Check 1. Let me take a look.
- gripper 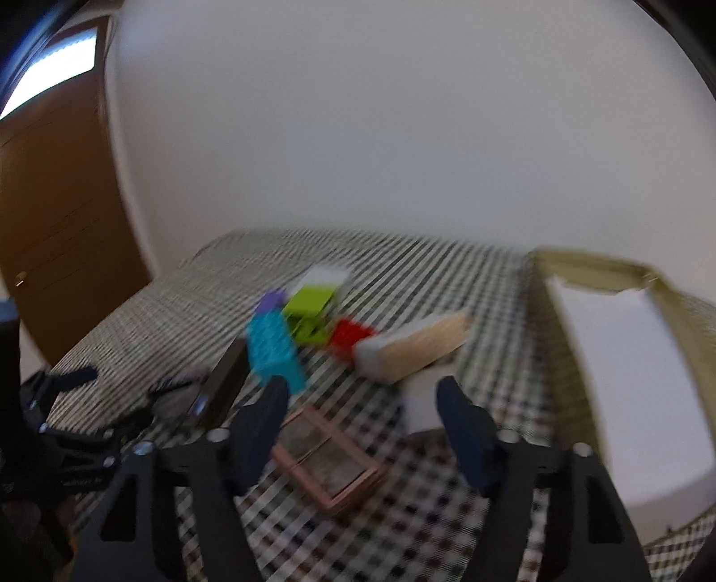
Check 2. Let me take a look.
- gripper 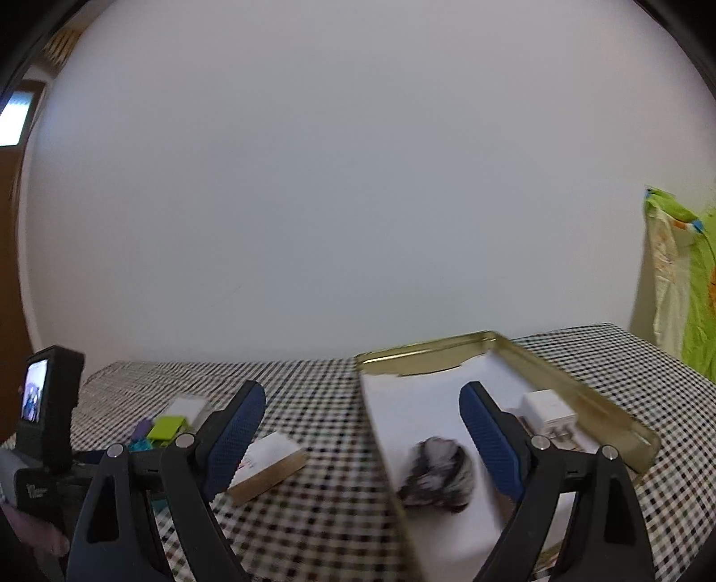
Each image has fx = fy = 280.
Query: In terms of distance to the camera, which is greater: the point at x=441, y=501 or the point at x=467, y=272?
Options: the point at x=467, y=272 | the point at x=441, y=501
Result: the point at x=467, y=272
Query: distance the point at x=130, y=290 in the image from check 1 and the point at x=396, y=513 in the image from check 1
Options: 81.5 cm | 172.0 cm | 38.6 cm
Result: 172.0 cm
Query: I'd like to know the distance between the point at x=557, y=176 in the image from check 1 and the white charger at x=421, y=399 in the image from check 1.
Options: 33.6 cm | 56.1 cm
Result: 33.6 cm
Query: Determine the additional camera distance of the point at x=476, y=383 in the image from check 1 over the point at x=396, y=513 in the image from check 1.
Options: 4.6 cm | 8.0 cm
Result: 8.0 cm
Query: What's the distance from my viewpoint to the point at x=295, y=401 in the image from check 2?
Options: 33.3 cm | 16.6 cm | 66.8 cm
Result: 33.3 cm
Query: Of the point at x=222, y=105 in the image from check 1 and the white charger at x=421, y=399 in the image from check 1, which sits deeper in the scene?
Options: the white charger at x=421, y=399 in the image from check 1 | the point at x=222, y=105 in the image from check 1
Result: the point at x=222, y=105 in the image from check 1
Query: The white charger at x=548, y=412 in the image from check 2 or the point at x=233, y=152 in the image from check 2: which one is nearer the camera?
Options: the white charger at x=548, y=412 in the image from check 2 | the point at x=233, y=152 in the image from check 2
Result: the white charger at x=548, y=412 in the image from check 2
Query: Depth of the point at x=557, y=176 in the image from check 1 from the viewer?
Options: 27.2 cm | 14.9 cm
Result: 27.2 cm
